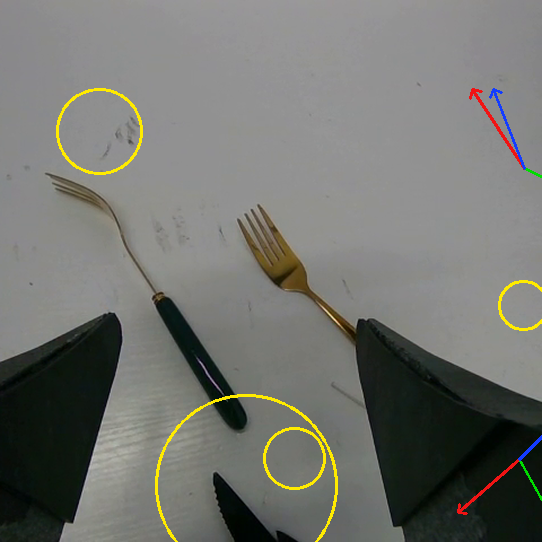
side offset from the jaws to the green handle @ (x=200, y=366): 2.4 centimetres left.
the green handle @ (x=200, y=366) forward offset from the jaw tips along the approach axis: 3.3 centimetres.
